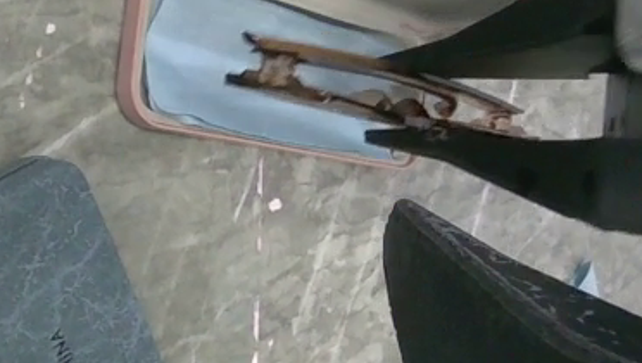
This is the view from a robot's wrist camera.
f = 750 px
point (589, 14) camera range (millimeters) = 199
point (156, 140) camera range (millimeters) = 293
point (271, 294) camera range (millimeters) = 339
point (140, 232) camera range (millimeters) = 291
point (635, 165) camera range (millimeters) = 184
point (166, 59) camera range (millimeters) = 286
